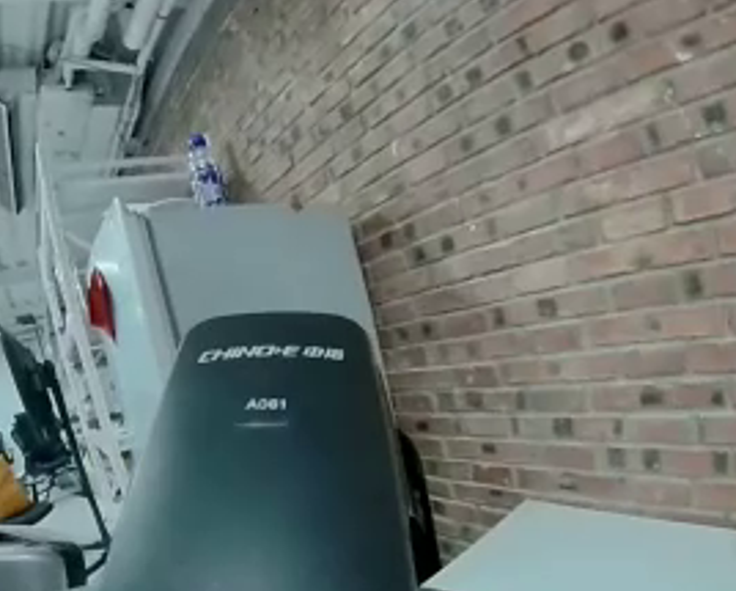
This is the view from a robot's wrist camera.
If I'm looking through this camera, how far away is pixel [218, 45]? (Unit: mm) Looks like 1472 mm.
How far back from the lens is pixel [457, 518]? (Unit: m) Roughly 0.998 m from the viewpoint.
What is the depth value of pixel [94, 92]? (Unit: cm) The depth is 169.6 cm.
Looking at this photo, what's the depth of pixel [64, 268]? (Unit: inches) It's roughly 40.3 in from the lens.
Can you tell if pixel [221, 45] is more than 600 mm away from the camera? yes
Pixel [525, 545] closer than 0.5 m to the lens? no
